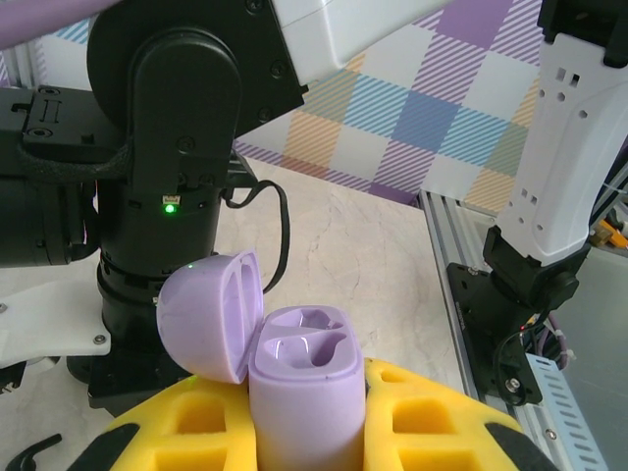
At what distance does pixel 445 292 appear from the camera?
50.1cm

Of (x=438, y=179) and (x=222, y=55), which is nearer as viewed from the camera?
(x=222, y=55)

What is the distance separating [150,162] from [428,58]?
0.58 metres

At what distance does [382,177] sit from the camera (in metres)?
0.72

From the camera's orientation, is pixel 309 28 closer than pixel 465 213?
Yes

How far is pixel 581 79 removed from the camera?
24.1 cm

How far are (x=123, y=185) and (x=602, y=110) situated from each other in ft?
0.93

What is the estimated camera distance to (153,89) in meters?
0.12

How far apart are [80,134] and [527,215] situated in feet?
1.10

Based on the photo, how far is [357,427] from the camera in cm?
6.5

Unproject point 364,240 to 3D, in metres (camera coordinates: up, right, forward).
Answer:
(-0.006, 0.079, 0.543)

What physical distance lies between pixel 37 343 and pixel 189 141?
0.15 meters

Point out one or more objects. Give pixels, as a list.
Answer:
- lavender case (300, 368)

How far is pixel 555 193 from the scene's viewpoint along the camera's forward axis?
298 millimetres

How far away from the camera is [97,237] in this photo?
0.588ft

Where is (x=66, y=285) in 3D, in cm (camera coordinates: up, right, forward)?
(-2.9, -14.6, 23.0)

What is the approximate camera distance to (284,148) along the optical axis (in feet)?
2.33

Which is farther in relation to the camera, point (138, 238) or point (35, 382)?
point (35, 382)
